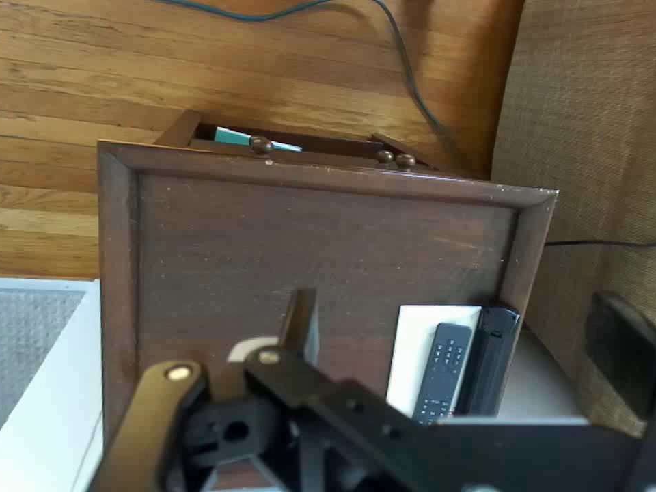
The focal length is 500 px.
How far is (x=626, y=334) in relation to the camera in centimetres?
13.1

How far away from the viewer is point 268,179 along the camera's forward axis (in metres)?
0.52

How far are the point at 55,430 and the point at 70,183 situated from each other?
0.61 metres

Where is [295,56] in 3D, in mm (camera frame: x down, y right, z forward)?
(-430, -72, 1145)

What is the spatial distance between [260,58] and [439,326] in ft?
2.61

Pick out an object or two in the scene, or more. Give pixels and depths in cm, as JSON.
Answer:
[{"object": "dark remote", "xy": [443, 368], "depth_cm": 61.9}]

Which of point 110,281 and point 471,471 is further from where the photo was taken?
point 110,281

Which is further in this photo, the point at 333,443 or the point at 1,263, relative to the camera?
the point at 1,263

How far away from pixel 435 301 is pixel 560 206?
483 mm

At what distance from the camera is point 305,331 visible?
13.0 centimetres

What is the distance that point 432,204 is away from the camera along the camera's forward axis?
0.57 m

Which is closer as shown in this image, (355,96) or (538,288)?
(538,288)

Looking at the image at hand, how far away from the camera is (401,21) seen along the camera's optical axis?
115.5 cm

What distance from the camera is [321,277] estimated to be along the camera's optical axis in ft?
1.90

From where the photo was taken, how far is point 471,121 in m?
1.26

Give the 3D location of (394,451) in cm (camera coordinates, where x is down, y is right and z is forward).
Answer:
(3.3, 1.1, 7.9)

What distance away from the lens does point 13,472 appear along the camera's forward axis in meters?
0.67

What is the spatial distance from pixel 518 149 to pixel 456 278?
2.105 feet
